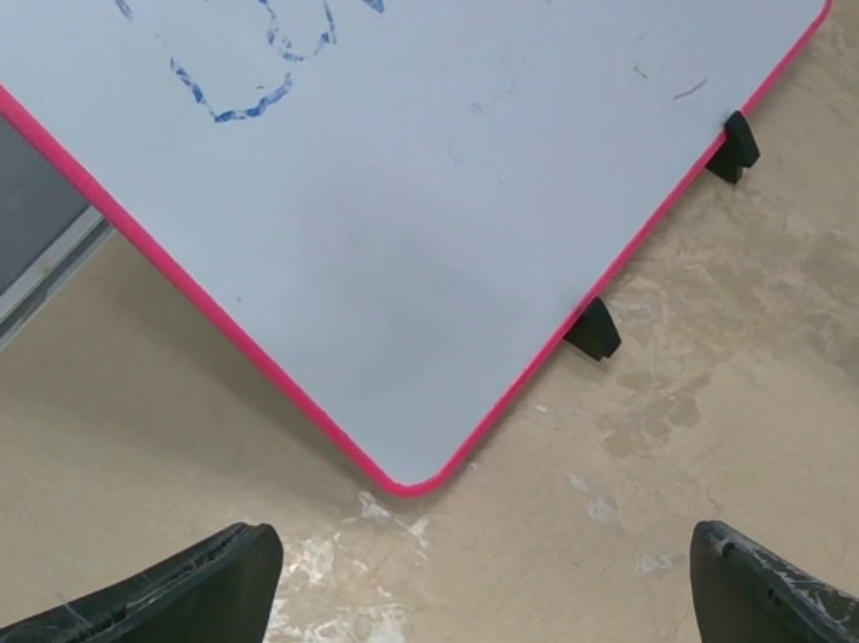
Prompt: How far does the hand have to reach forward to get level with the pink-framed whiteboard located at x=432, y=165 in meters?
Response: 0.200 metres along the approach axis.

Prompt: Is the pink-framed whiteboard located at x=432, y=165 on the gripper's right or left side?
Response: For the pink-framed whiteboard located at x=432, y=165, it's left.

